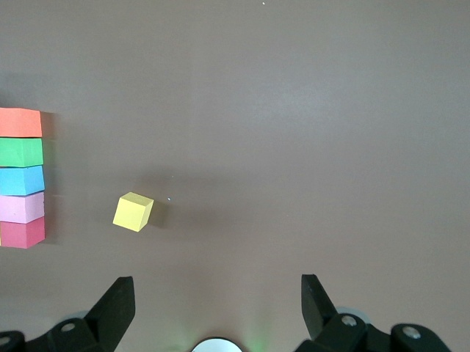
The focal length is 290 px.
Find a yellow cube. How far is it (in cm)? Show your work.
Pixel: (134, 207)
Opposite edges: (127, 228), (138, 194)
Apparent span = √((138 − 127)² + (228 − 194)²) = 36 px
Actual span ≈ 8.1 cm
Distance = focal length × actual span / apparent span = 290 × 8.1 / 36 = 65.2 cm
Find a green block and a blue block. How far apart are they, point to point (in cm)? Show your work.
Green block: pixel (18, 152), depth ≈ 60.3 cm
Blue block: pixel (18, 181), depth ≈ 61.1 cm
Offset across the image ≈ 6.3 cm
Depth offset = 61.1 − 60.3 = 0.8 cm
Distance = √(offset across the image² + depth offset²) = √(6.3² + 0.8²) = 6.4 cm
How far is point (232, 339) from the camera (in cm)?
72.6
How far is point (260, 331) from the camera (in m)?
0.719
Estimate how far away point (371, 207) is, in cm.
65.7
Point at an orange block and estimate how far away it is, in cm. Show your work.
Pixel: (18, 122)
Opposite edges: (21, 108), (21, 137)
Apparent span = 137 − 108 = 29 px
Actual span ≈ 6.0 cm
Distance = focal length × actual span / apparent span = 290 × 6.0 / 29 = 60.0 cm
